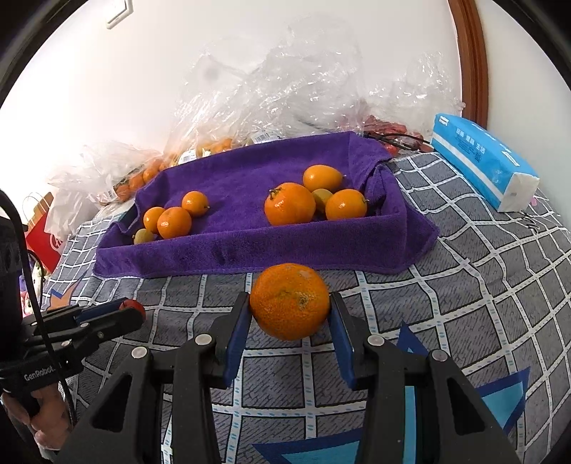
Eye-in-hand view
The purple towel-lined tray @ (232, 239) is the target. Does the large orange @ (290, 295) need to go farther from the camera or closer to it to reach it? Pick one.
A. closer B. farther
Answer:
B
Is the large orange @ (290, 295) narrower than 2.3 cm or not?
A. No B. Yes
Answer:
A
